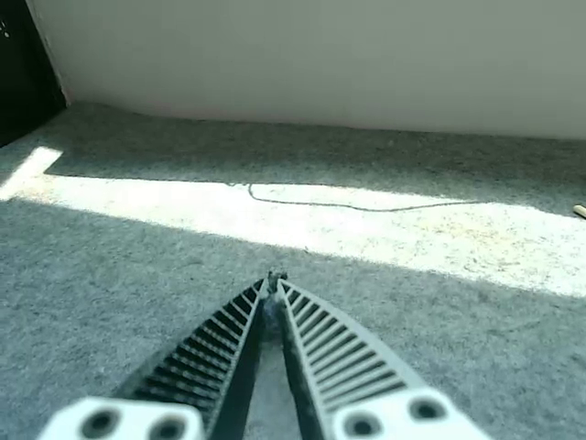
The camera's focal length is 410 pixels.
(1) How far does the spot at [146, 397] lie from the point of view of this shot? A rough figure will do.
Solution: Approx. 8 centimetres.
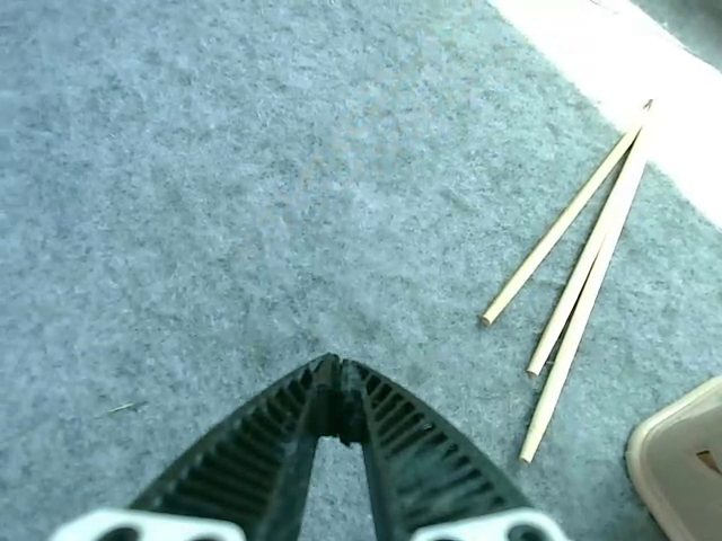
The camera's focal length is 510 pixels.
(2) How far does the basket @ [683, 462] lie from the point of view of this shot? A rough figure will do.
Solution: Approx. 16 centimetres.
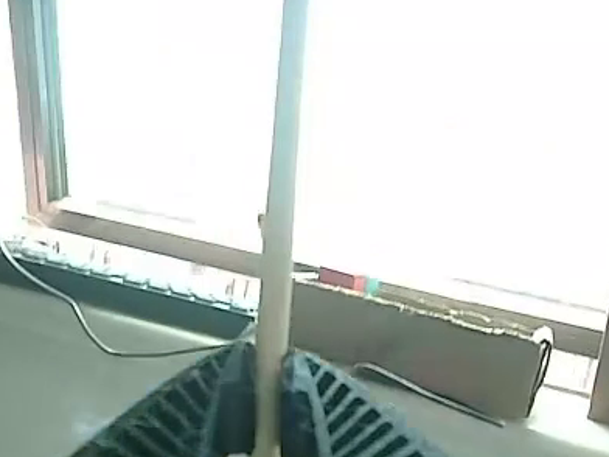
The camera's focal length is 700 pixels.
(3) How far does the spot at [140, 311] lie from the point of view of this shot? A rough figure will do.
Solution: Approx. 52 centimetres.
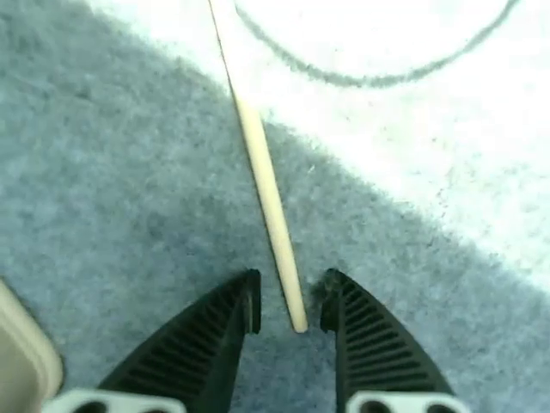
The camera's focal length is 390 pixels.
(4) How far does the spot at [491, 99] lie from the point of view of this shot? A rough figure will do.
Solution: Approx. 11 centimetres.
